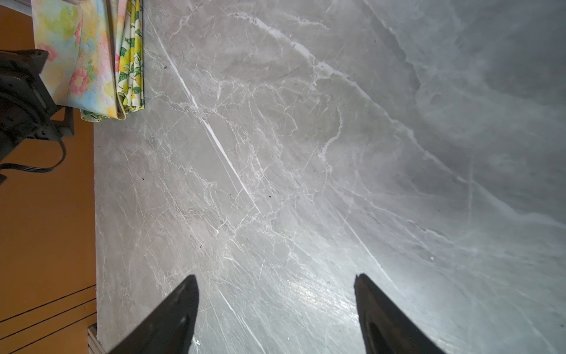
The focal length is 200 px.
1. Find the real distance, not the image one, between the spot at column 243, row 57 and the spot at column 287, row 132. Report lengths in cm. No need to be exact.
10
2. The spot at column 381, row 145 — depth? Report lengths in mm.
142
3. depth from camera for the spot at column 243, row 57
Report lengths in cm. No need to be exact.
21
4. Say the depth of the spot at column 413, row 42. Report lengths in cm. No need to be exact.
13
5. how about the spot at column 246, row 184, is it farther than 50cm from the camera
nope
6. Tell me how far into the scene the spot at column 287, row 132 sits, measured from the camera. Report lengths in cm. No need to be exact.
18
